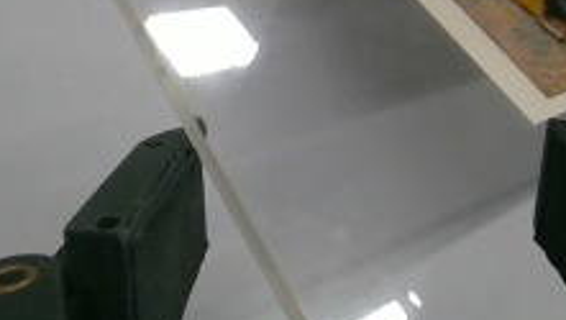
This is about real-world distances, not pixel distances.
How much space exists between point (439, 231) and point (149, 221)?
0.129m

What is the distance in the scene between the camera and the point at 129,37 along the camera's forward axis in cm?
17.5

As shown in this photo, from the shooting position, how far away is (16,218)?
0.135m

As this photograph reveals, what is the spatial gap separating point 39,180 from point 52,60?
0.128ft

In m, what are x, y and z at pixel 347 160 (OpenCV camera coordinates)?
(0.021, 0.000, 0.181)

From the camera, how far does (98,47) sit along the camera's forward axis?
169mm

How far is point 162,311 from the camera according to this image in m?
0.077

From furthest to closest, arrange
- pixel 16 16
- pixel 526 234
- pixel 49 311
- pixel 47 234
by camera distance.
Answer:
pixel 526 234 → pixel 16 16 → pixel 47 234 → pixel 49 311

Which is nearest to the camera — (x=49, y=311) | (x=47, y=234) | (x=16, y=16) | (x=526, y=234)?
(x=49, y=311)

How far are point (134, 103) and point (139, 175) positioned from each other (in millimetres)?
87

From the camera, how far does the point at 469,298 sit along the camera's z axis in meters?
0.171

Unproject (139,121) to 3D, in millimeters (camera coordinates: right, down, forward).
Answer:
(-41, -11, 160)

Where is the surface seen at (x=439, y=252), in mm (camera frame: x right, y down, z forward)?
(50, 29, 176)

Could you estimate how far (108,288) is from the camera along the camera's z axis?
0.068 m

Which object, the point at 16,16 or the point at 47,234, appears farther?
the point at 16,16

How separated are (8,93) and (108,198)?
9.3cm

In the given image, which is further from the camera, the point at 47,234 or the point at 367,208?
the point at 367,208

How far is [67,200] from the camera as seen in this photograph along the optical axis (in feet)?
0.464

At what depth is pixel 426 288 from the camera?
0.168 m

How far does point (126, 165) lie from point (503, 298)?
0.136 metres

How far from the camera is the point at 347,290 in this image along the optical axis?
156 millimetres

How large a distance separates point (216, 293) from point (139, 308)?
2.94 inches
